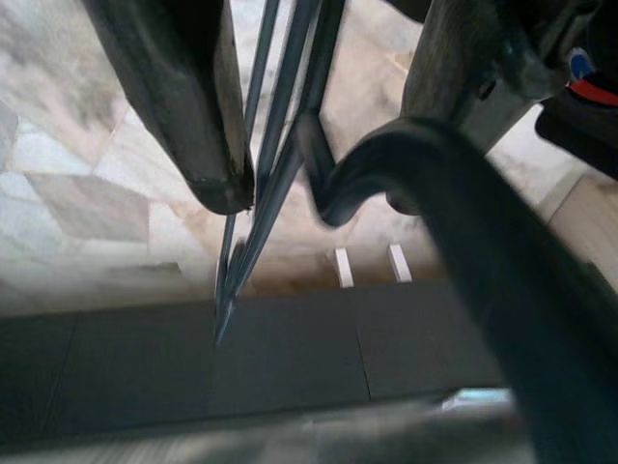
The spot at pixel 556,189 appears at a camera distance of 120.8 centimeters.
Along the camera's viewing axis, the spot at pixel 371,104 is 90.2 centimeters out.
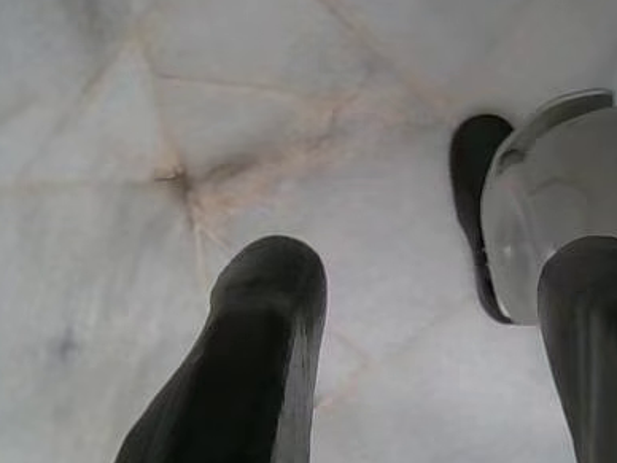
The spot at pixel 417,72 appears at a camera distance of 55.5 centimeters.
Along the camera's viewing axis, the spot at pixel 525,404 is 59.1 centimeters out.
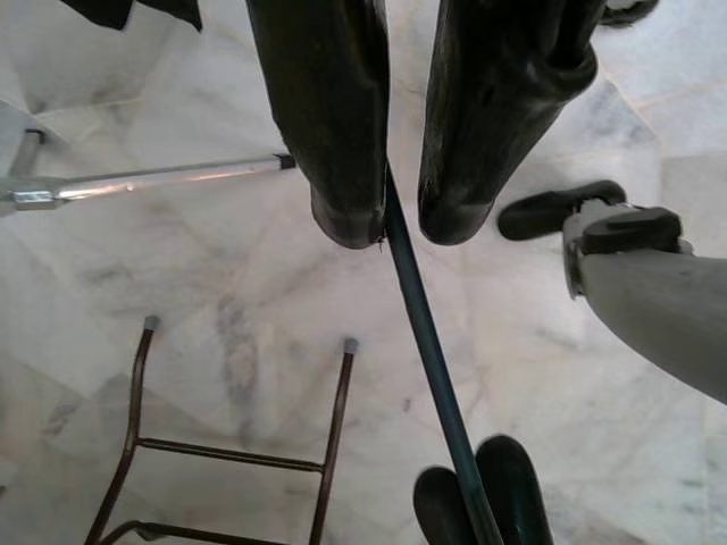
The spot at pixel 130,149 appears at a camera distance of 77.7 centimeters.
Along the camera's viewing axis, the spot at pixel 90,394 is 98.3 centimeters out.
